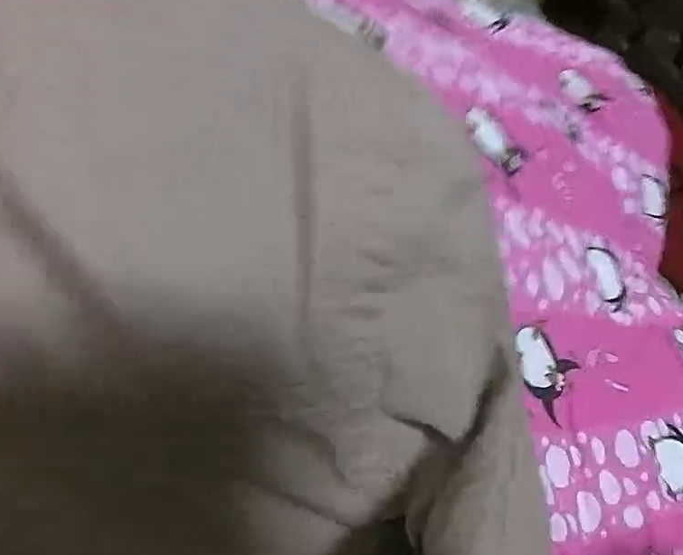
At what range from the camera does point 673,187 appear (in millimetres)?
569

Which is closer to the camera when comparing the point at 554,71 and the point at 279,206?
the point at 279,206

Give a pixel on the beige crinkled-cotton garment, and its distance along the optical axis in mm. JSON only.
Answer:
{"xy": [163, 272], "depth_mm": 100}

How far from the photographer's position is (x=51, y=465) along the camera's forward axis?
0.089m

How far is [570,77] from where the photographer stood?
1.537 feet

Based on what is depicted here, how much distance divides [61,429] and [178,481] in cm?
2.5

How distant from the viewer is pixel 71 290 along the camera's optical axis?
0.097 metres

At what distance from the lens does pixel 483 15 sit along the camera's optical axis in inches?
17.84

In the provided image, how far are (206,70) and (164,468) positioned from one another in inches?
3.13

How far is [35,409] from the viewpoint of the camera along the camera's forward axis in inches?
3.59

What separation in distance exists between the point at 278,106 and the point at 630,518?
29.8 centimetres

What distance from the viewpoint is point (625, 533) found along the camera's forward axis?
0.881ft

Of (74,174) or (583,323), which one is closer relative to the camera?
(74,174)

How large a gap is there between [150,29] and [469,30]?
354mm

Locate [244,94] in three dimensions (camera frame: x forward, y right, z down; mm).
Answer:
(113, -21, -39)

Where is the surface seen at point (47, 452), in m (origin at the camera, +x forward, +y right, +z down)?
(0.089, -0.055, 0.029)

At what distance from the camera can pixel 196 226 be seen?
0.342 feet
